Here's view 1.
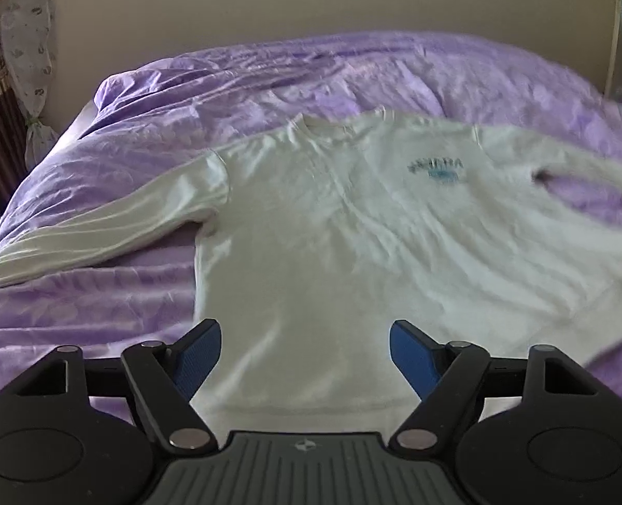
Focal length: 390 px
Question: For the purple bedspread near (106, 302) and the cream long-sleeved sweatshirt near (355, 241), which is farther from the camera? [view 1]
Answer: the cream long-sleeved sweatshirt

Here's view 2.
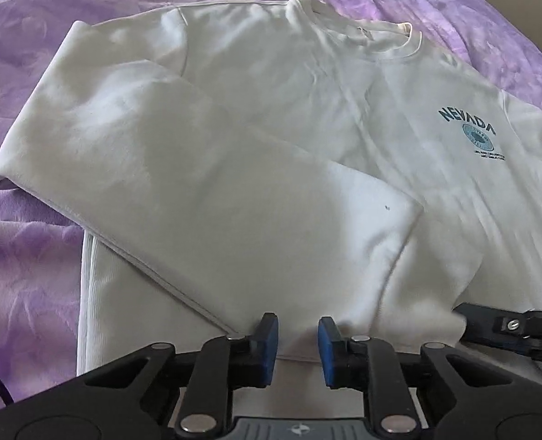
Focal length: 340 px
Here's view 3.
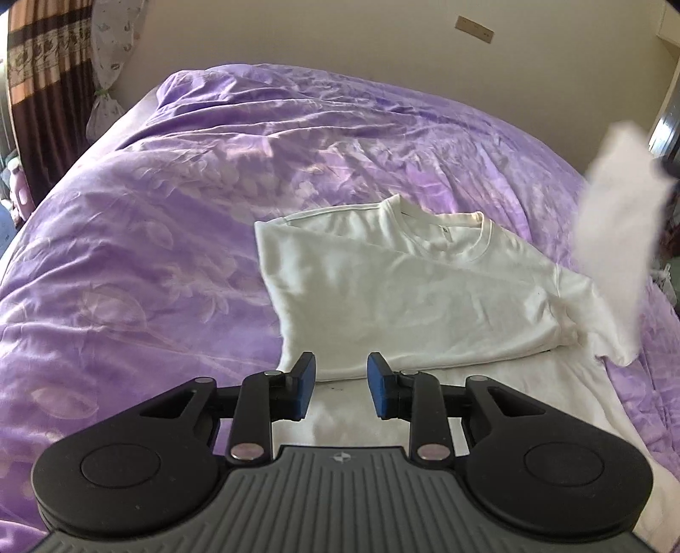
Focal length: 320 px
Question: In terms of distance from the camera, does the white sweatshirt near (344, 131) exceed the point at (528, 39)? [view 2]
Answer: no

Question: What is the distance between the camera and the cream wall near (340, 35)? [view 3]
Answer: 133.3 centimeters

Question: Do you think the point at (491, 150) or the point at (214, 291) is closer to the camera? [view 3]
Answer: the point at (214, 291)

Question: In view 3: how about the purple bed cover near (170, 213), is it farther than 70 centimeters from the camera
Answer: no

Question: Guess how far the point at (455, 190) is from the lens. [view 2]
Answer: 26.1 centimeters

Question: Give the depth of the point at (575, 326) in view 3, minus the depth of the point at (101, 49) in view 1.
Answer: -125.2 centimeters

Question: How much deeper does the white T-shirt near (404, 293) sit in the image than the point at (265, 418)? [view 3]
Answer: 30.9 centimeters

